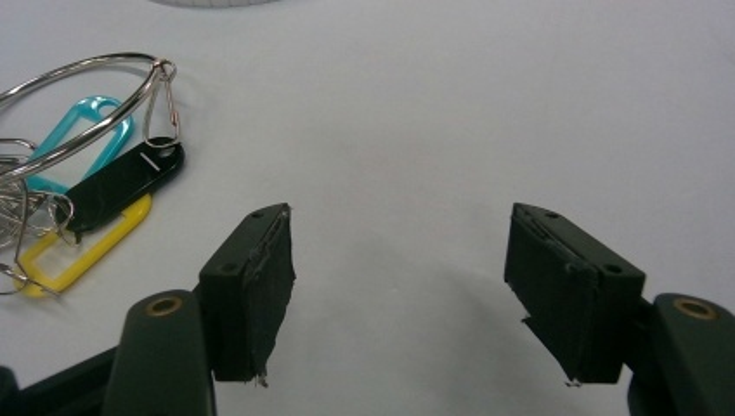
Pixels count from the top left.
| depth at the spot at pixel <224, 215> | 136 millimeters |
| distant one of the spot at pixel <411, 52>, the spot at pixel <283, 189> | the spot at pixel <411, 52> |
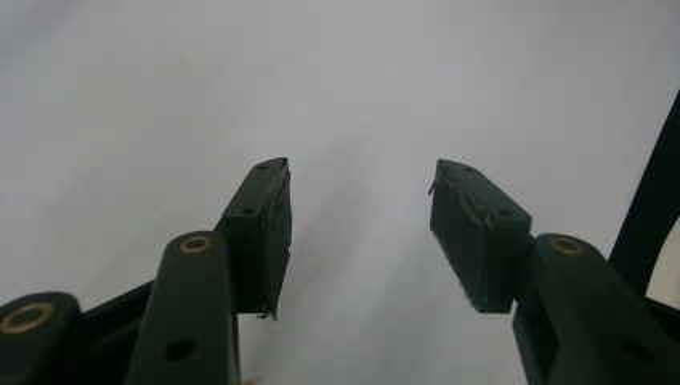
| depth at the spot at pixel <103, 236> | 134 millimeters |
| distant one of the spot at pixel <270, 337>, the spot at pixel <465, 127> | the spot at pixel <465, 127> |
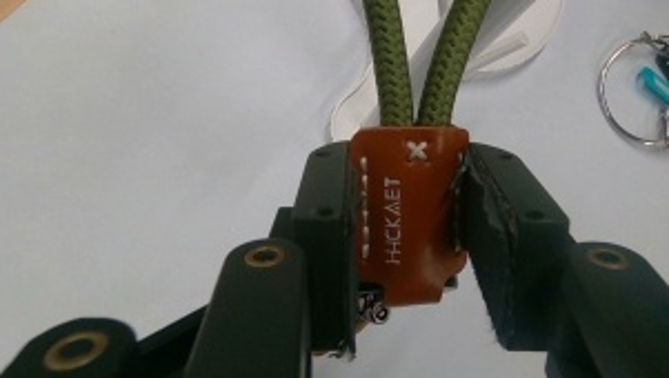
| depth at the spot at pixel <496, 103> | 330 millimeters |
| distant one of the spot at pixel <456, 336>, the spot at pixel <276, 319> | the spot at pixel <456, 336> |
